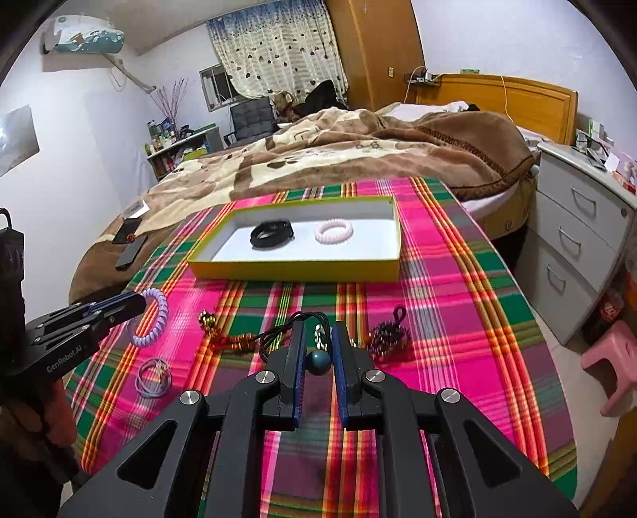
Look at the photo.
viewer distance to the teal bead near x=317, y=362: 111 mm
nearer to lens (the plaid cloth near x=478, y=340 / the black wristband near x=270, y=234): The plaid cloth
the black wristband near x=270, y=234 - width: 64 mm
